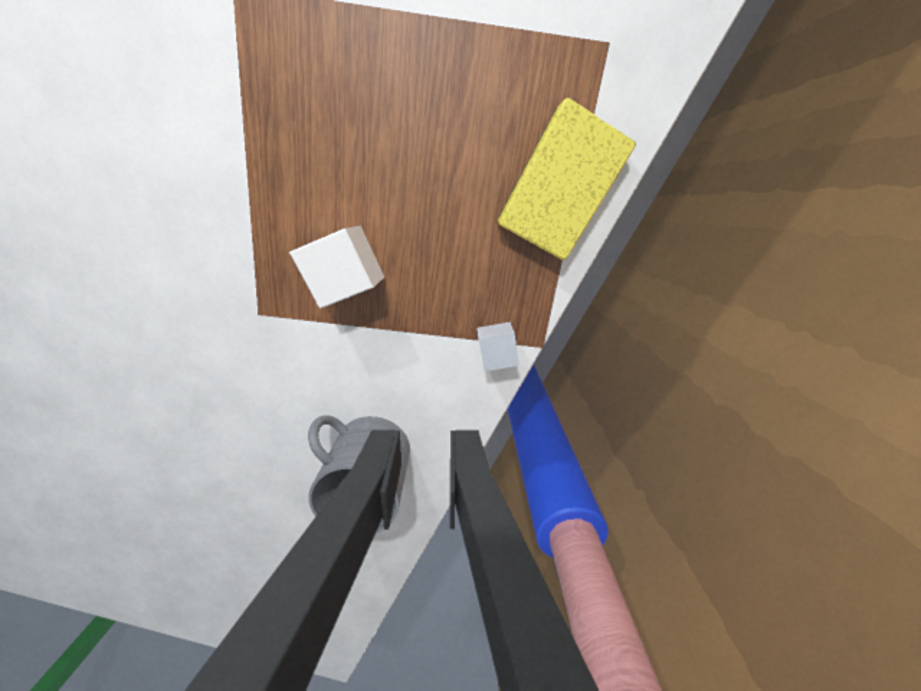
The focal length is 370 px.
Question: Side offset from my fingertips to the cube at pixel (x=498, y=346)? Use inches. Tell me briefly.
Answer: Maybe 2.1 in to the right.

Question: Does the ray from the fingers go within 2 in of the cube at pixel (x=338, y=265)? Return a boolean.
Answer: False

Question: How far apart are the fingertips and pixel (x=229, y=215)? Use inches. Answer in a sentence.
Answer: I estimate 13.1 in.

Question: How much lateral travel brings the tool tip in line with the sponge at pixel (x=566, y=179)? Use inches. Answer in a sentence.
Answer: It's 4.1 in to the right.

